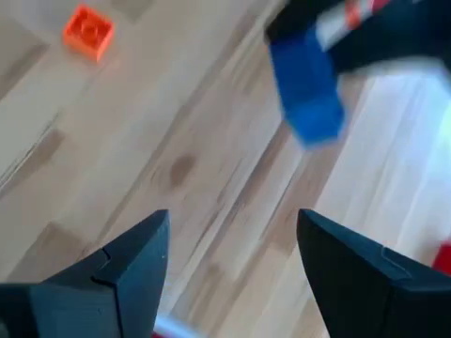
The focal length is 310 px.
For someone facing the camera, would it be right to tell them the orange block at (87, 33) is on their right compared to the blue block at (305, 76)?

yes

Sweeping your eyes across the image from right to left, which do you reach first, the blue block at (305, 76) or the orange block at (87, 33)?

the blue block

